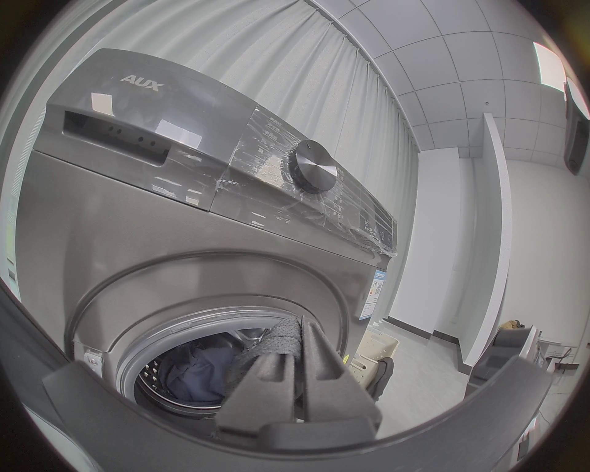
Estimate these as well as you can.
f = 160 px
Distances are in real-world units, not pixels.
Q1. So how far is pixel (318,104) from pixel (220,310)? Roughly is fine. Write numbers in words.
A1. One thousand one hundred thirty-one millimetres.

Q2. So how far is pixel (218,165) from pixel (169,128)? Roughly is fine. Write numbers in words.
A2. Fifty-one millimetres.

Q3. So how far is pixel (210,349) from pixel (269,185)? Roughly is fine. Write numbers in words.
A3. Four hundred forty-one millimetres.

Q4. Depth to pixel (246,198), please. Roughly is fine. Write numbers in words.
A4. One hundred thirty-eight millimetres.

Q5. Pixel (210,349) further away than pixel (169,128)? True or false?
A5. True.

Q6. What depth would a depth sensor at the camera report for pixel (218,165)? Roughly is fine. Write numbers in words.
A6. One hundred sixteen millimetres.

